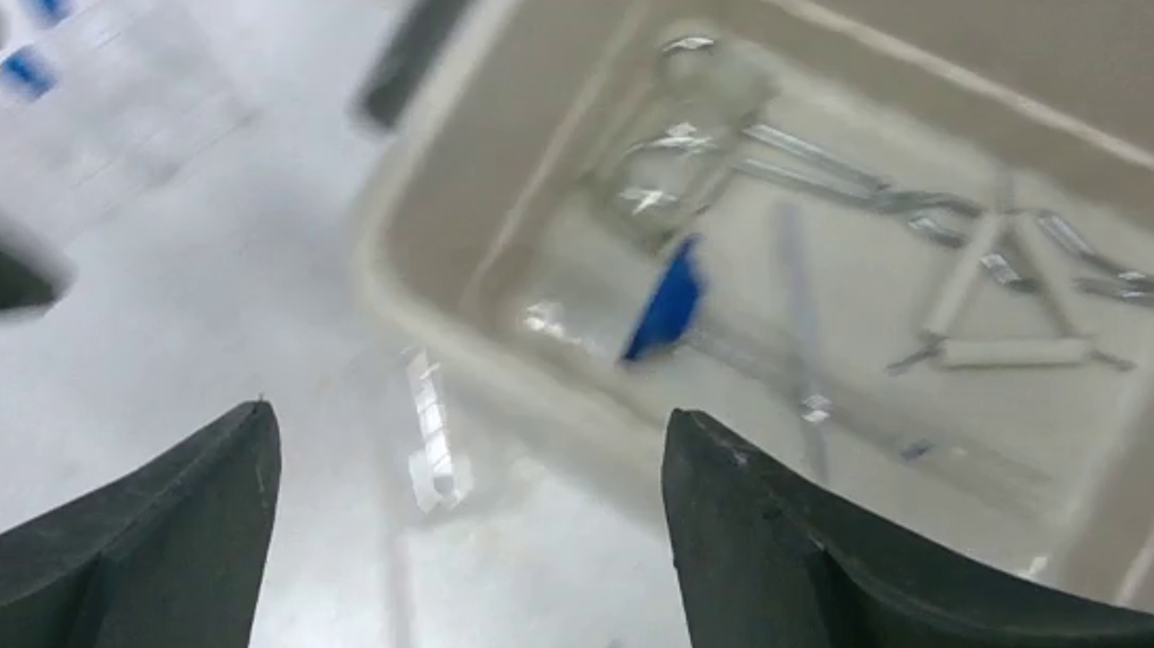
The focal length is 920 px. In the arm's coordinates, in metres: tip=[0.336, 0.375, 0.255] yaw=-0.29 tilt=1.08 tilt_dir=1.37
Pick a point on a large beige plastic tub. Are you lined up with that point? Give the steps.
Large beige plastic tub: pixel (1006, 13)
Spot straight below the gripper: (565, 471)
Gap right in the picture ≈ 0.159 m
Gap up in the picture ≈ 0.151 m
Picture right, in the arm's axes = (cos(yaw), sin(yaw)) = (cos(-0.29), sin(-0.29)) = (0.958, -0.286)
Picture up, in the arm's axes = (-sin(yaw), cos(yaw)) = (0.286, 0.958)
Move = gap right × picture right + gap up × picture up = 0.159 × (0.958, -0.286) + 0.151 × (0.286, 0.958) = (0.196, 0.099) m
Target = tip + move = (0.336, 0.375) + (0.196, 0.099) = (0.532, 0.474) m
Length of the move = √(0.196² + 0.099²) = 0.220 m
Lined up (within 0.02 m)? 0.220 ≥ 0.02, so no
